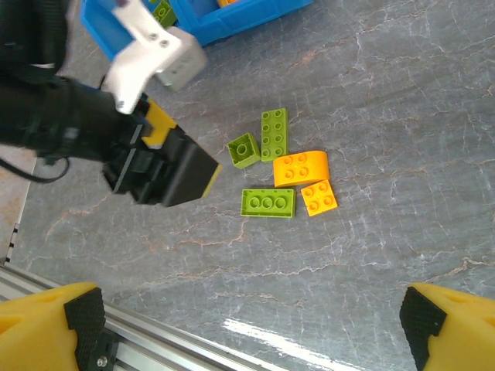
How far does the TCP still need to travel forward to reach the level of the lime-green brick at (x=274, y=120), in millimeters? The lime-green brick at (x=274, y=120) is 296 millimeters ahead.
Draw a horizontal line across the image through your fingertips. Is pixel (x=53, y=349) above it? No.
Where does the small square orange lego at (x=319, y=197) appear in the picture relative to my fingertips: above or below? The small square orange lego at (x=319, y=197) appears above the fingertips in the picture.
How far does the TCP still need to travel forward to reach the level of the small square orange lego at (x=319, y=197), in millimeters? The small square orange lego at (x=319, y=197) is 217 millimeters ahead.
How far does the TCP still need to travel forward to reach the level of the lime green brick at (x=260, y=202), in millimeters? The lime green brick at (x=260, y=202) is 240 millimeters ahead.
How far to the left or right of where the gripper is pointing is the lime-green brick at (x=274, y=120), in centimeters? Probably 2.8 centimeters to the right.
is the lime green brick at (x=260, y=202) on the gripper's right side Yes.
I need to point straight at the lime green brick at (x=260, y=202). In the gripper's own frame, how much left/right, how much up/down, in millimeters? The in-plane displacement from the gripper axis to the lime green brick at (x=260, y=202) amounts to 11 millimeters to the right and 103 millimeters down.
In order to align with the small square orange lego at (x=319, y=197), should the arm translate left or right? Hmm, right.
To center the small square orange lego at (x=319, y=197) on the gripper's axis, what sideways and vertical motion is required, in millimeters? The sideways and vertical offset from the gripper's axis to the small square orange lego at (x=319, y=197) is 73 millimeters to the right and 84 millimeters down.
